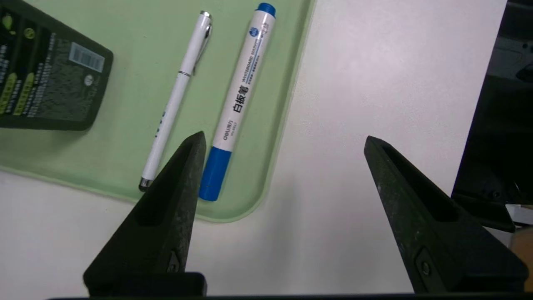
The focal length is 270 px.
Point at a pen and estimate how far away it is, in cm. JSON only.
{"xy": [204, 25], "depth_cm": 19.2}
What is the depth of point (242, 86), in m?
0.184
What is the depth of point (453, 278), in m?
0.068
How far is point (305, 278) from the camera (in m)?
0.208
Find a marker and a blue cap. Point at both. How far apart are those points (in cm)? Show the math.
Marker: pixel (261, 24), depth ≈ 18.2 cm
Blue cap: pixel (219, 155), depth ≈ 18.7 cm
Gap across the image ≈ 9.4 cm
Depth gap = 18.7 - 18.2 = 0.5 cm
Distance = √(gap across the image² + depth gap²) = √(9.4² + 0.5²) = 9.4 cm
